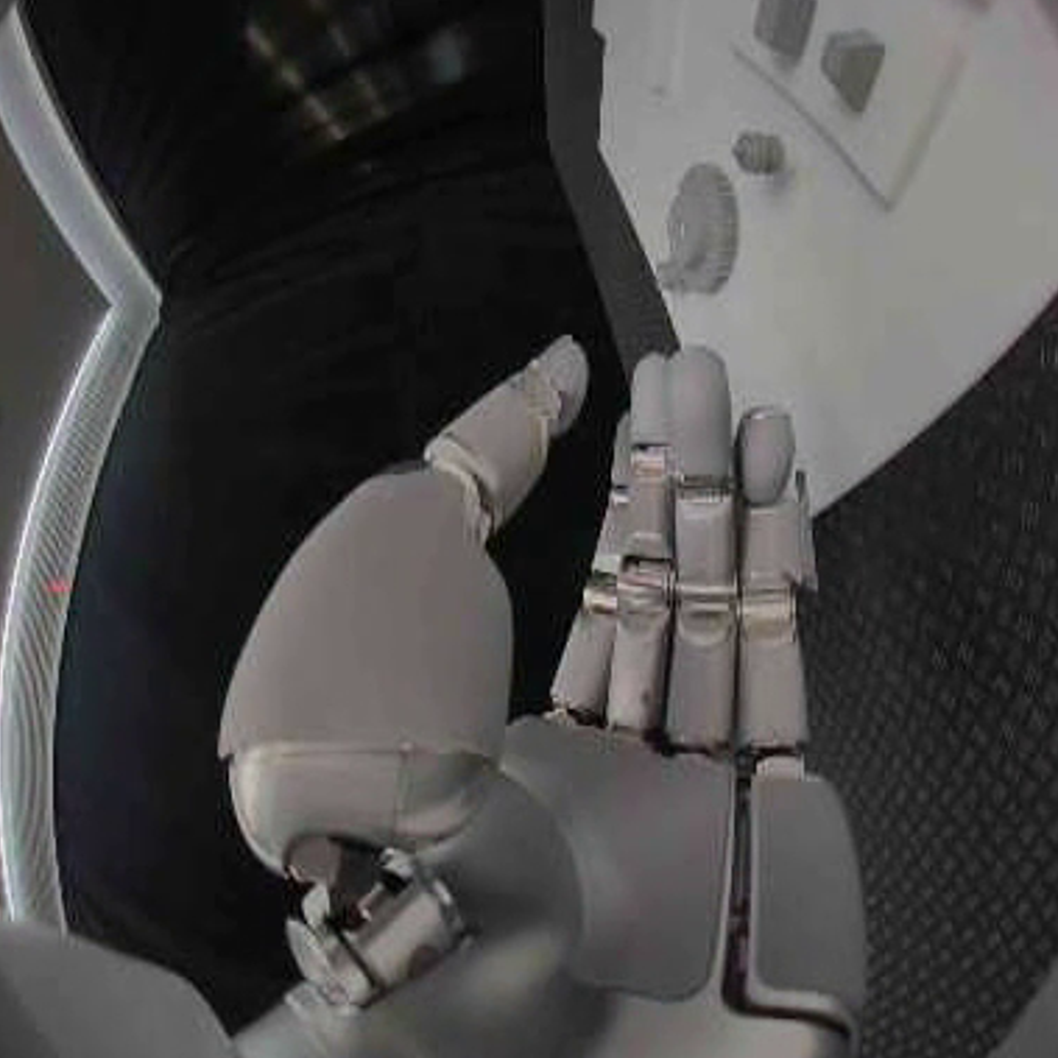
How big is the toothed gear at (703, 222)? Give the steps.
Actual span ≈ 5.9 cm
Edge pixels: (691, 289), (715, 166)
Span in pixels = sqrt((715 - 691)^2 + (289 - 166)^2) = 125 px
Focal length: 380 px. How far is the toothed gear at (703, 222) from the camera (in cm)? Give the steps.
Depth = focal length * actual span / span in pixels = 380 * 5.9 / 125 = 17.9 cm
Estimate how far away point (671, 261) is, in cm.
21.3
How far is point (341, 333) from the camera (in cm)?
99.2
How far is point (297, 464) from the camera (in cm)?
89.1
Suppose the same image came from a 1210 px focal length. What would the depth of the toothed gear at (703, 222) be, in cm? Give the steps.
Depth = focal length * actual span / span in pixels = 1210 * 5.9 / 125 = 57.1 cm
